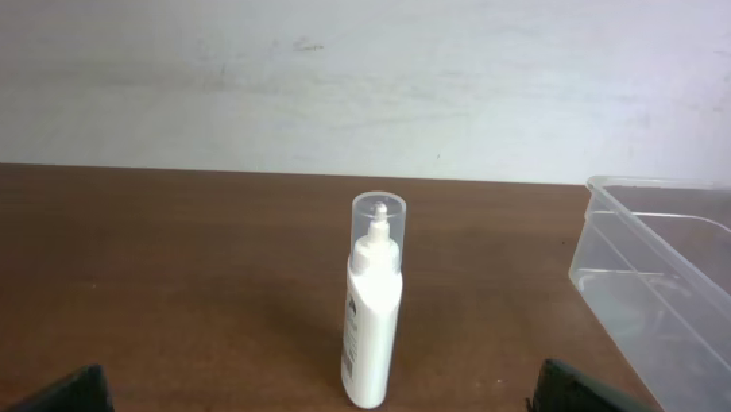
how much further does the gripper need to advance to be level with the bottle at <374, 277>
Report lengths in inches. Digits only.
5.4

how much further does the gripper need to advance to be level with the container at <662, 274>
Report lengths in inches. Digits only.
7.0

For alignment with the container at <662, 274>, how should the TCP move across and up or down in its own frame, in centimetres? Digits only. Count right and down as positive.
22.5, 8.2

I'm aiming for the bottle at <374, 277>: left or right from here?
right

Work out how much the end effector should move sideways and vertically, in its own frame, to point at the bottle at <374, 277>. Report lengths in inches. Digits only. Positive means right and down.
1.1, 2.3

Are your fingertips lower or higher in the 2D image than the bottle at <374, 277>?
lower

